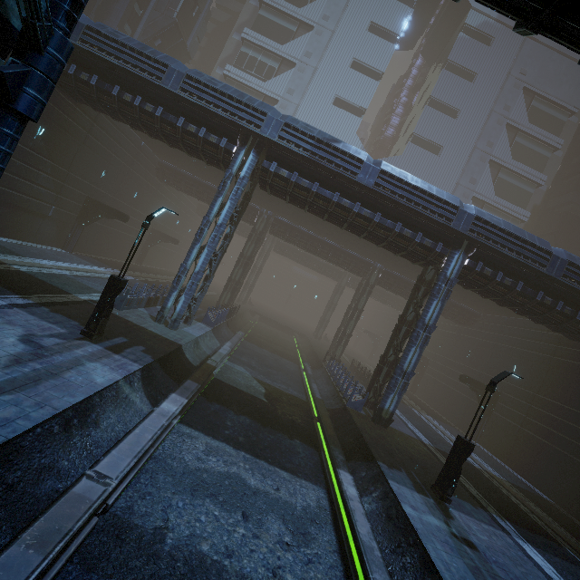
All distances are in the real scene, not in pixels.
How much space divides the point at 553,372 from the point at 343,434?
1873 cm

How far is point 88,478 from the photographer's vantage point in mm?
5797

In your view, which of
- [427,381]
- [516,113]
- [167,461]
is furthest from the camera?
[516,113]

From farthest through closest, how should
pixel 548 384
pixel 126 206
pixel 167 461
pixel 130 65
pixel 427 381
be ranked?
pixel 427 381 → pixel 126 206 → pixel 548 384 → pixel 130 65 → pixel 167 461

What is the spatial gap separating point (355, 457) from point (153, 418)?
9.04 metres

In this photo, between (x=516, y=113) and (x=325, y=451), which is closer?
(x=325, y=451)

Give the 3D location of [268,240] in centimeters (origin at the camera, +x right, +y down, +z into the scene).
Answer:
(-343, -796, 4672)

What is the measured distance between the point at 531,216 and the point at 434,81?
25977mm

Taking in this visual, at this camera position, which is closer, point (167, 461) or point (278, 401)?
point (167, 461)

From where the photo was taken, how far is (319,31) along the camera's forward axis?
4216 cm

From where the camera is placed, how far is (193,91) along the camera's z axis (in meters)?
16.0

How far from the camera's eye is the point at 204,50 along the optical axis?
186 feet

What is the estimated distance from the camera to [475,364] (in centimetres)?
3005

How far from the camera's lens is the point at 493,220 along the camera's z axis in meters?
16.7

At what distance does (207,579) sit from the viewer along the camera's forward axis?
5.73 meters

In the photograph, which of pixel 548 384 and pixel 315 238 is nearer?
pixel 548 384

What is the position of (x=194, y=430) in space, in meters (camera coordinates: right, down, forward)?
(-3.39, 4.97, 10.29)

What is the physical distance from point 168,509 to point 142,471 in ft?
4.20

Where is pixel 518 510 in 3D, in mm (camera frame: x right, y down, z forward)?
(11059, 10665, 14016)

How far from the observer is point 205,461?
29.4 ft

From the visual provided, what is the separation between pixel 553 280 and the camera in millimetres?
16891

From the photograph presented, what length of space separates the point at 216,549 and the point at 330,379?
17.7 m

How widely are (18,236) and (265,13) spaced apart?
4578cm
